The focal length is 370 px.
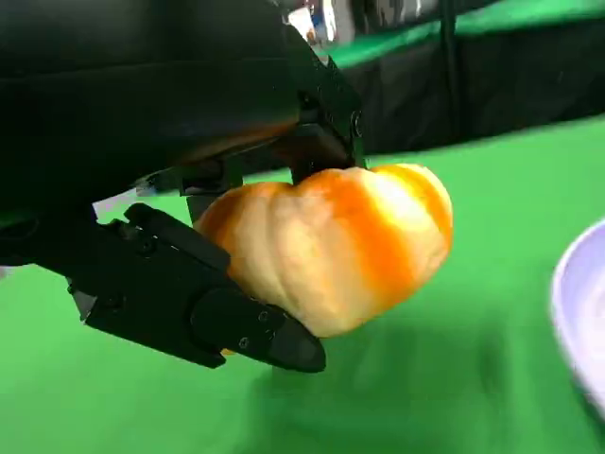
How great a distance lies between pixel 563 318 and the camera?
128 millimetres

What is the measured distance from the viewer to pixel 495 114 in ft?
2.072

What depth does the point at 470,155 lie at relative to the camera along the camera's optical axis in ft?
1.204

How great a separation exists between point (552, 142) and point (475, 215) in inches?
5.59

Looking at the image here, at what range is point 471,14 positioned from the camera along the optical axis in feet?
2.336

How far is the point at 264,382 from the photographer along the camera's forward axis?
7.15 inches

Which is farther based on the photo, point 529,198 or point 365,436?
point 529,198

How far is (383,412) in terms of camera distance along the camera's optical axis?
0.147m

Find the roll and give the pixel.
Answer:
(331,247)

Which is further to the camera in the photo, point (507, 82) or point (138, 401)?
point (507, 82)

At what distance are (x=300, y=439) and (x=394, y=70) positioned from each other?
2.152 ft

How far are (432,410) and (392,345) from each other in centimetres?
3.9

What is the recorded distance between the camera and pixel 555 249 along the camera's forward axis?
202mm

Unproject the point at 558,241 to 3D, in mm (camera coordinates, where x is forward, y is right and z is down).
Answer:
(207, 140, 7)

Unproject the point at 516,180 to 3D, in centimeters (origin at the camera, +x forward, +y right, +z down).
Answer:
(28.9, 16.3, -3.8)

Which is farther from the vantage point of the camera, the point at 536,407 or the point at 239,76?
the point at 536,407

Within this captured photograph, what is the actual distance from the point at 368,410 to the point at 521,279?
0.105 m

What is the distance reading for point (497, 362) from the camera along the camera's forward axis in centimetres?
15.0
